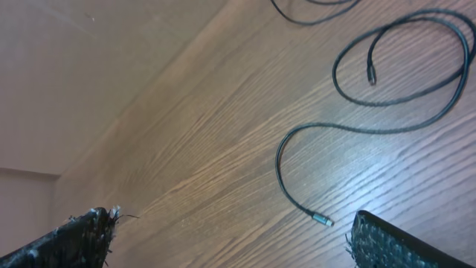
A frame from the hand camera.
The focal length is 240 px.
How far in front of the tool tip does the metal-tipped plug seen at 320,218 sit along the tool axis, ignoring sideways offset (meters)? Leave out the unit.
0.205
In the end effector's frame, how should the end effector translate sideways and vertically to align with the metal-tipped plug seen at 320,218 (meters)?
0.125 right / 0.196 down
